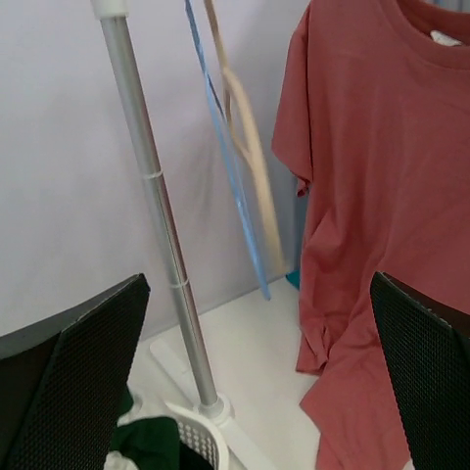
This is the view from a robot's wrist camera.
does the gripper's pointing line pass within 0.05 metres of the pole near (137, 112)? No
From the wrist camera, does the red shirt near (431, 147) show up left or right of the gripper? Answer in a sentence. From the hand's current position, the red shirt near (431, 147) is to the right.
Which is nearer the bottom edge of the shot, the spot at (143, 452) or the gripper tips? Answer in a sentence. The spot at (143, 452) is closer to the bottom edge than the gripper tips.
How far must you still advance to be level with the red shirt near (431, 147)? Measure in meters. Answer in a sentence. Counting only the direction the gripper points, the red shirt near (431, 147) is ahead of the jaw tips by 0.253 metres.
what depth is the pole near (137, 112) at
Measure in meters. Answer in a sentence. Seen from the camera, the pole near (137, 112) lies at a depth of 0.324 metres.
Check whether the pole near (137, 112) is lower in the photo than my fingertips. No.
